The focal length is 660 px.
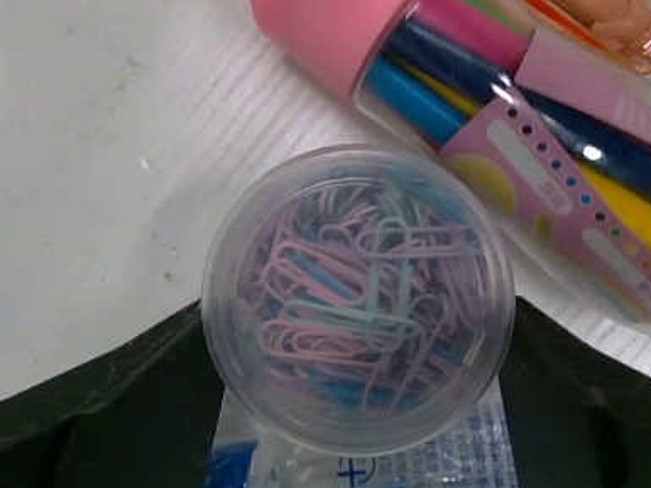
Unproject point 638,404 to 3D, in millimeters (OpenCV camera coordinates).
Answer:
(39, 20, 79)

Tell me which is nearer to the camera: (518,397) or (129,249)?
(518,397)

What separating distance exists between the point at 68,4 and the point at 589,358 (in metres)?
0.158

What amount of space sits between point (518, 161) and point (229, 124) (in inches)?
3.16

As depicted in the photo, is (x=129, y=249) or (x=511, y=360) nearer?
(x=511, y=360)

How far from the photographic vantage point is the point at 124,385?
9.6 cm

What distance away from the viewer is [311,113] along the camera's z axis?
17.6cm

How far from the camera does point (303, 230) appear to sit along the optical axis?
12.8cm

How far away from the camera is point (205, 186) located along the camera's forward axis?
17.9 cm

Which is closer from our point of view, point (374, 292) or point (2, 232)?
point (374, 292)

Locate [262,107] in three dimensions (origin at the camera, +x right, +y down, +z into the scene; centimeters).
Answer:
(-1.6, -3.6, 17.7)

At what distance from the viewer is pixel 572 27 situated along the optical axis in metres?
0.161

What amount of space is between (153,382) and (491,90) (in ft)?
0.280

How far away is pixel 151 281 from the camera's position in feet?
0.594

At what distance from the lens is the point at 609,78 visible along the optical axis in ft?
0.431

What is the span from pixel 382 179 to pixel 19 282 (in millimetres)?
111

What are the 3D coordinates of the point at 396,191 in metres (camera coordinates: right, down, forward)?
(0.014, -0.010, 0.127)

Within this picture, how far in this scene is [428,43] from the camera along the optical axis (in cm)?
13.6

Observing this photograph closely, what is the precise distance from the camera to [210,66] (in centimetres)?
17.8

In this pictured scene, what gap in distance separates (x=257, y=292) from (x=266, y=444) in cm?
5.2

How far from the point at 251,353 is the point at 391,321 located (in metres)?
0.028
